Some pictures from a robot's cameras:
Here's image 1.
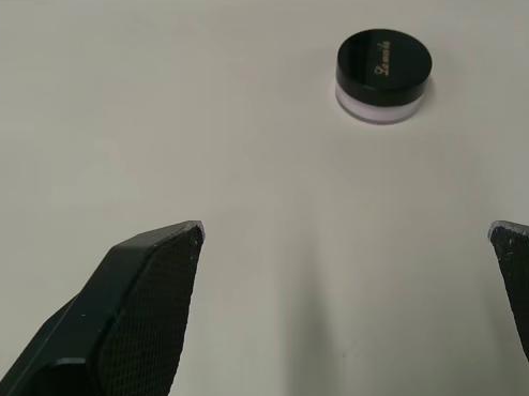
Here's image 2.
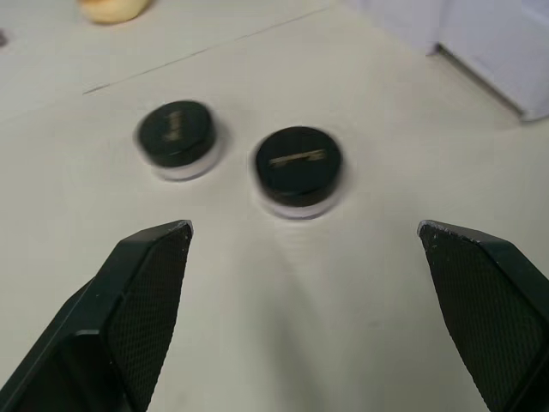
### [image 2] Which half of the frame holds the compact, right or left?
left

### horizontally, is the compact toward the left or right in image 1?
right

